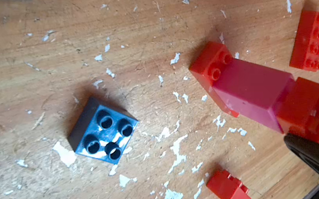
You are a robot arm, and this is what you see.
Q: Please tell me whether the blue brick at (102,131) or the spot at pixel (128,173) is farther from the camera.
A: The spot at pixel (128,173).
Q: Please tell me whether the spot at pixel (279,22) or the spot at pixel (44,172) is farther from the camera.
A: The spot at pixel (279,22).
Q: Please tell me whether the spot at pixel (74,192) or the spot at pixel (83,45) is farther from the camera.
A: The spot at pixel (74,192).
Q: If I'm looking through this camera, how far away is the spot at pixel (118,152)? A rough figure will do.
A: 7 in.
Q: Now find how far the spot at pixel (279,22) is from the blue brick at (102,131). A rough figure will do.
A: 8 in.
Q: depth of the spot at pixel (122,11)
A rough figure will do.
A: 7 in.
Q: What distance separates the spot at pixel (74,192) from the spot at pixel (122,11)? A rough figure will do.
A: 5 in.
